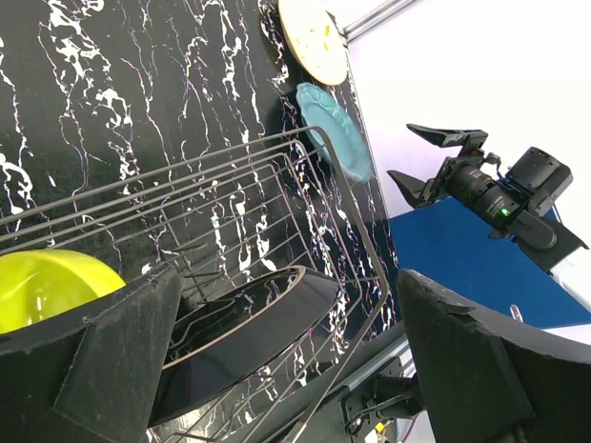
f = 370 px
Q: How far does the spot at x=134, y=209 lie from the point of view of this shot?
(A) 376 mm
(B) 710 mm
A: (A)
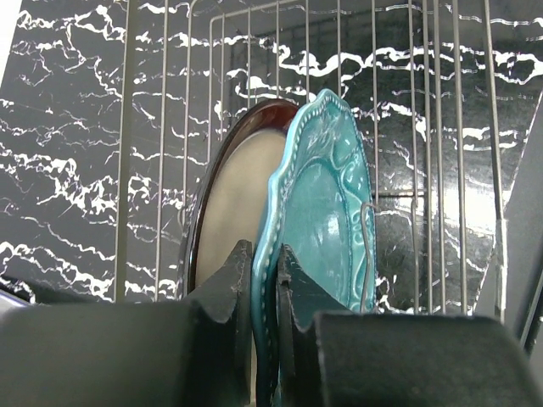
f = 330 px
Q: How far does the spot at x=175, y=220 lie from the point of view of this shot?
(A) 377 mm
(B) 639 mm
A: (A)
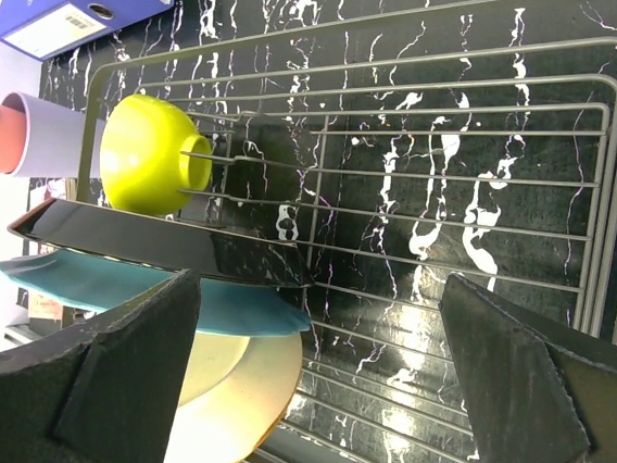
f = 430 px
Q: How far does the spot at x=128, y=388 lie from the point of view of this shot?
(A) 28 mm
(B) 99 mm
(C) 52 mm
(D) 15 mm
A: (B)
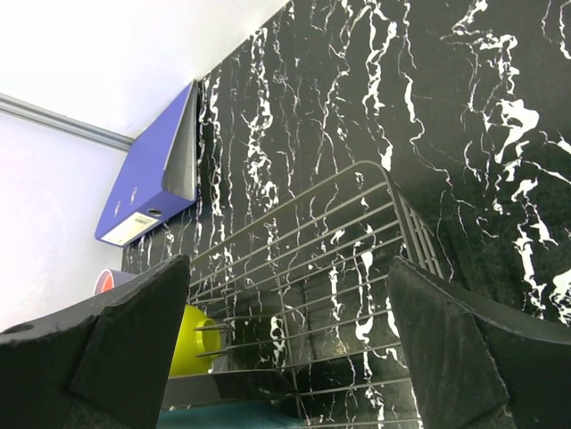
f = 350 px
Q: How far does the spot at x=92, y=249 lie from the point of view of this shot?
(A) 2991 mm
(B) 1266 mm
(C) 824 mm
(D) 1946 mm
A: (C)
